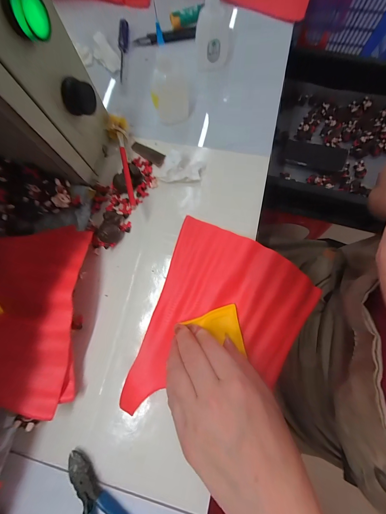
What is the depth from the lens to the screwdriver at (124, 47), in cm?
32.0
